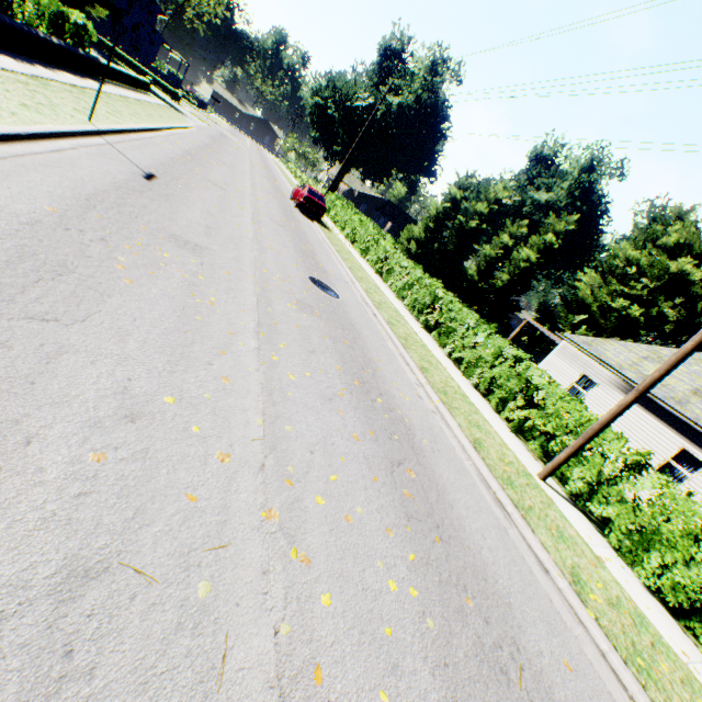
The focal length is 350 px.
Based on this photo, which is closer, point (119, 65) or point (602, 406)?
point (602, 406)

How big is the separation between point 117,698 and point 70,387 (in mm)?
2108

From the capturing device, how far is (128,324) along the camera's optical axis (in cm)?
385

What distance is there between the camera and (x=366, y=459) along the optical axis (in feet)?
14.8

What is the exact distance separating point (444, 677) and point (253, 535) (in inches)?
73.0

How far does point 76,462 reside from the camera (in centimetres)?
238

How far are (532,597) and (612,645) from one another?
113 cm

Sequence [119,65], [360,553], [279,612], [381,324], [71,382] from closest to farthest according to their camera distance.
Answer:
[279,612]
[71,382]
[360,553]
[381,324]
[119,65]

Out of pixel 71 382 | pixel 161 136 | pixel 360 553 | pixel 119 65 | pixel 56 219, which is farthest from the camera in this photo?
pixel 119 65

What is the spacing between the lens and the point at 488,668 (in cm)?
305

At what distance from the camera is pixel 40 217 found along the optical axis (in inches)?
177

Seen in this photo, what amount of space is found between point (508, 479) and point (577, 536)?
4.99 feet

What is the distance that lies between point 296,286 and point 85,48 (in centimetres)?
1775

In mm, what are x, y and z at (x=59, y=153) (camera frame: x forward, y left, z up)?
(6633, 5503, 3741)

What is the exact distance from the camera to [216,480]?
2920 mm

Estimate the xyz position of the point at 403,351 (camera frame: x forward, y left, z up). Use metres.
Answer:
(9.68, -1.44, -0.02)

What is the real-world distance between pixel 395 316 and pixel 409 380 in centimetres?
514

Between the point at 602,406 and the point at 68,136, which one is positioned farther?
the point at 602,406

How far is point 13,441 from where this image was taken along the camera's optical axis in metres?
2.26

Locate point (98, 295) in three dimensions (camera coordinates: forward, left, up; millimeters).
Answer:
(3930, 2831, 620)

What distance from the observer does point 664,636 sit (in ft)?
17.4

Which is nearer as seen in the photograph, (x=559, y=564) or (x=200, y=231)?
(x=559, y=564)

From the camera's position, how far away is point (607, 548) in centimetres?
683
